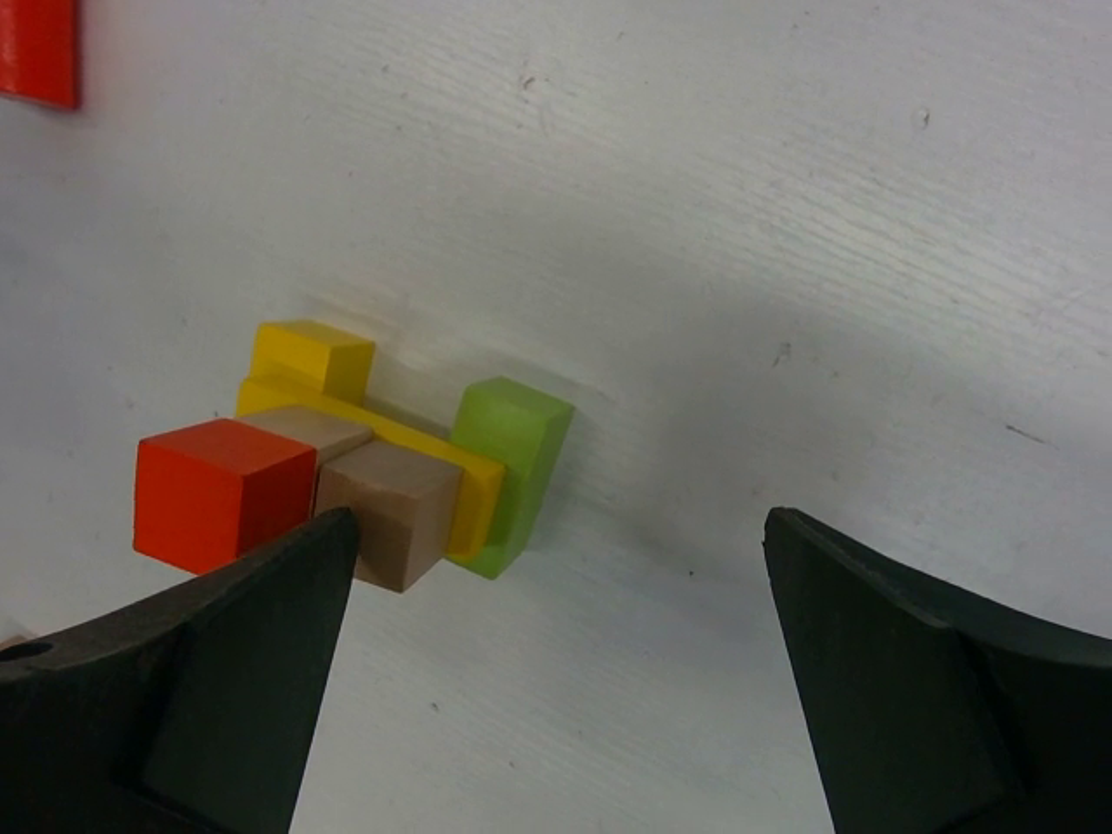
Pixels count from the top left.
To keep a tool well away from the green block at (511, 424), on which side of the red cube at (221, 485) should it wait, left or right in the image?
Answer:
Left.
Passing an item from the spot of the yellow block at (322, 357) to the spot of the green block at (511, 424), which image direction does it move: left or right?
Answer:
Right.
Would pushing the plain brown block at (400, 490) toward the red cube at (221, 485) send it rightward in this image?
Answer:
No.
